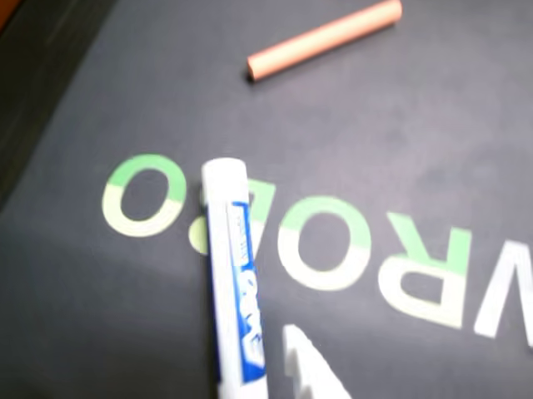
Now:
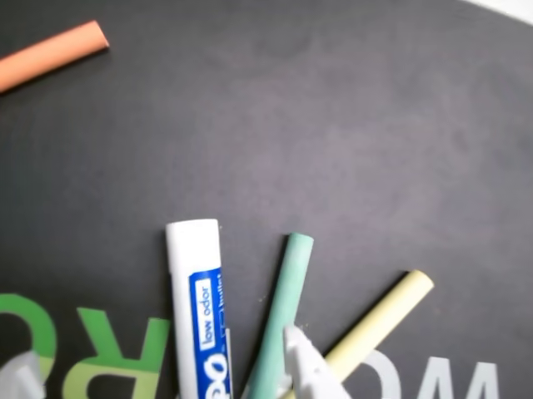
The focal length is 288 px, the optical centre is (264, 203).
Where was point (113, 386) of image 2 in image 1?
[423, 283]
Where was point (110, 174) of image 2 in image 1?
[404, 112]
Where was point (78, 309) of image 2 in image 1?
[387, 213]
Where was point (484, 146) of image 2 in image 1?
out of view
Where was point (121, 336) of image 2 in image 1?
[426, 239]
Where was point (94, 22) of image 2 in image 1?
[393, 2]
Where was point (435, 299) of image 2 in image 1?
out of view
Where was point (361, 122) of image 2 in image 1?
out of view
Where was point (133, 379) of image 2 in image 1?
[441, 280]
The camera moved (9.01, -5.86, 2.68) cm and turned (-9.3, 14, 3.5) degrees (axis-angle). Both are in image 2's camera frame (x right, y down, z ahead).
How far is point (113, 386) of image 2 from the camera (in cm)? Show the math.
In image 1: (423, 283)
Lens distortion: small
With the camera's turn undone = (423, 283) rotated by (9.3, -14, -3.5) degrees = (340, 223)
Disparity in x = 340 − 113 = 227 px
Pixels from centre = 340 − 264 = 76 px
Depth = (focal length × move right − pixels from centre × move ahead) / disparity = (288 × 9.01 − 76 × 2.68) / 227 = (2594.88 − 203.68) / 227 = 2391.2 / 227 = 10.5 cm
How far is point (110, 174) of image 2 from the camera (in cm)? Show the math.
In image 1: (404, 112)
Lens distortion: small
With the camera's turn undone = (404, 112) rotated by (9.3, -14, -3.5) degrees = (324, 61)
Disparity in x = 324 − 110 = 214 px
Pixels from centre = 324 − 264 = 60 px
Depth = (focal length × move right − pixels from centre × move ahead) / disparity = (288 × 9.01 − 60 × 2.68) / 214 = (2594.88 − 160.8) / 214 = 2434.08 / 214 = 11.4 cm
